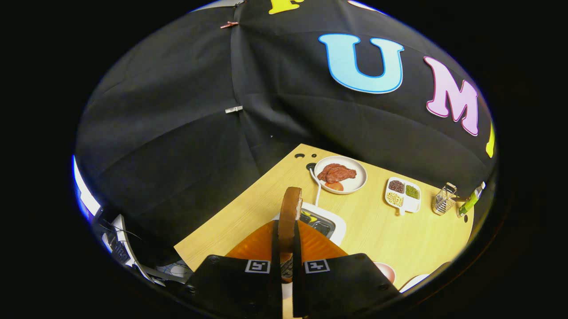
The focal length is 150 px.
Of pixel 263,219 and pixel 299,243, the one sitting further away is pixel 263,219.
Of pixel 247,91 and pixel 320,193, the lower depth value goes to pixel 320,193.
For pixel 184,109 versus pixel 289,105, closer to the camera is pixel 184,109.
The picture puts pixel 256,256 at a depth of 7.7 centimetres.
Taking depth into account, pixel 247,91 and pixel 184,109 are 35.6 centimetres apart.
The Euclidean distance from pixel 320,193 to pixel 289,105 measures 50.6 centimetres.
